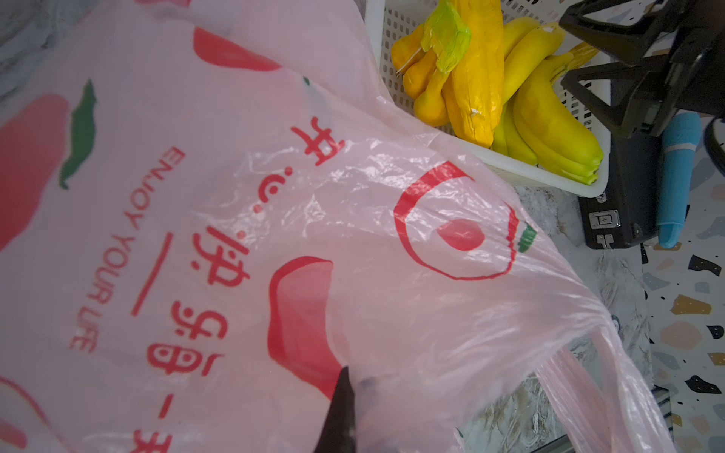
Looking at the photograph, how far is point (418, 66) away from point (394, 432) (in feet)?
0.979

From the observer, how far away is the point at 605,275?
0.501 metres

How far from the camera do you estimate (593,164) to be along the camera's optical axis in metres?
0.292

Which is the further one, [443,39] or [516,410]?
[516,410]

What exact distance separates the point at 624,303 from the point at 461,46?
0.614 meters

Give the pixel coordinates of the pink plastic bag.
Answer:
(235, 176)

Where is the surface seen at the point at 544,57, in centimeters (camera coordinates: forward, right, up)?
(30.9, 22.7, 20.4)

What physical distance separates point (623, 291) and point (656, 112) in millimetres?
469

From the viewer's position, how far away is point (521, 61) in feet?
0.944

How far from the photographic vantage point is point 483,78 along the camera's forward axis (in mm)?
252

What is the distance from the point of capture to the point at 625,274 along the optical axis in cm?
52.7

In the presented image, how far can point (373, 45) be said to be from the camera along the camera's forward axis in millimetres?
201

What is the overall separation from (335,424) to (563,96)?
495mm

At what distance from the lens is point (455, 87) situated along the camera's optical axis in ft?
0.831

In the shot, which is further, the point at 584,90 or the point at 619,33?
the point at 584,90

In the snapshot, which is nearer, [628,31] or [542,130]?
[628,31]

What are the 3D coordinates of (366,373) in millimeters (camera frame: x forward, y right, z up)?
(116, 4, -59)

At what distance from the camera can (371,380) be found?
11.3 centimetres
